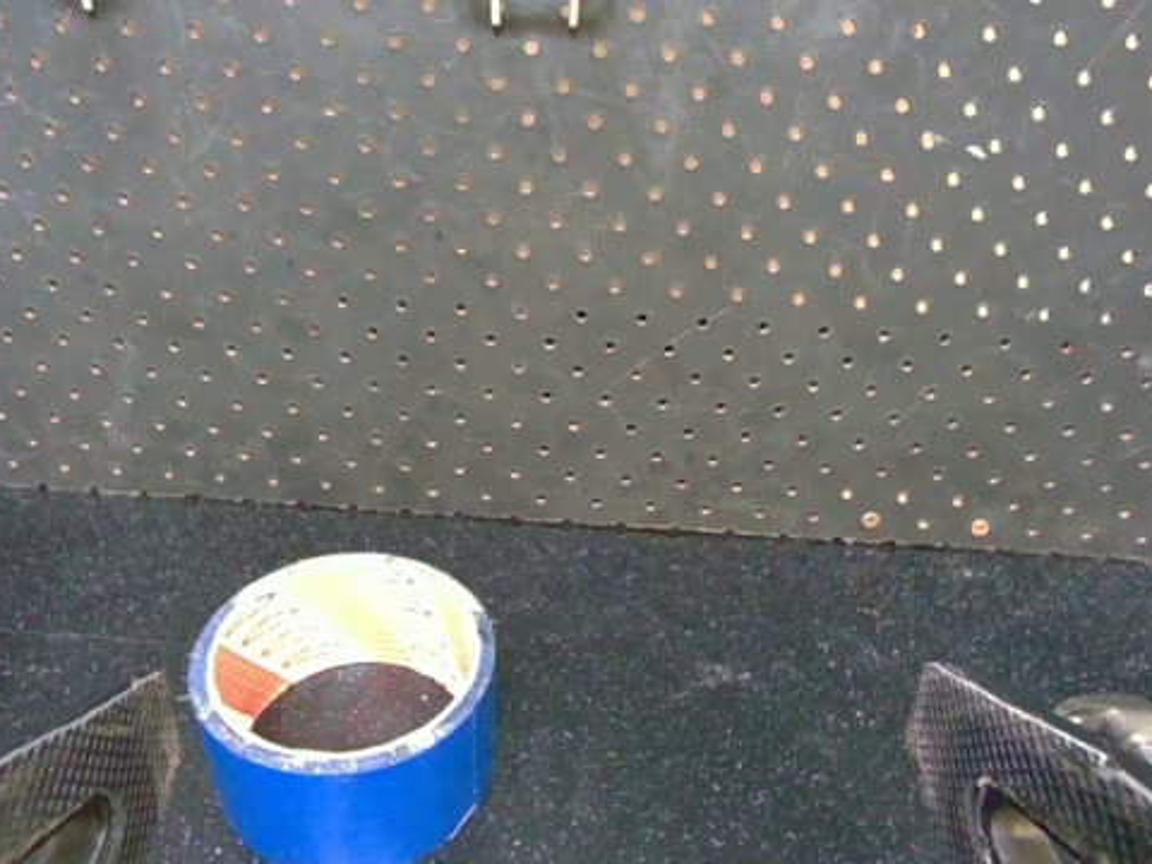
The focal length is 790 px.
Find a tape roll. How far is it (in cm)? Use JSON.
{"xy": [370, 802], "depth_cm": 21.4}
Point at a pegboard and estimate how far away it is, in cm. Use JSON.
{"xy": [834, 267], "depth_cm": 32.2}
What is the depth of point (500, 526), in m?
0.377
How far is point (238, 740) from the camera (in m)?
0.213
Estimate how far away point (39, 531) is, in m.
0.360
